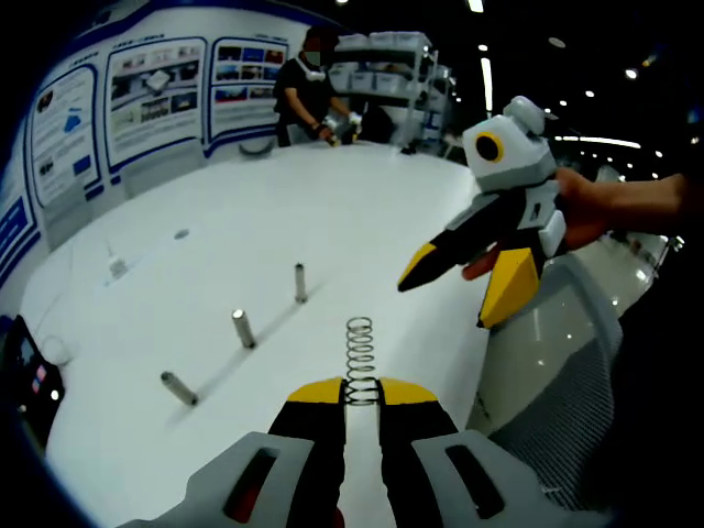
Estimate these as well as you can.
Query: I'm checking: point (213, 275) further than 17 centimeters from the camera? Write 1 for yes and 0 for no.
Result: 1
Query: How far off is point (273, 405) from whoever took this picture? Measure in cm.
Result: 19.1 centimeters
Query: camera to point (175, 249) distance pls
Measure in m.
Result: 0.361 meters
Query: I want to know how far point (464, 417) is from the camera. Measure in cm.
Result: 19.2 centimeters
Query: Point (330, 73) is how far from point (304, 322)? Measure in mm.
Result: 2951 millimeters
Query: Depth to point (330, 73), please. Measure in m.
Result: 2.013 meters
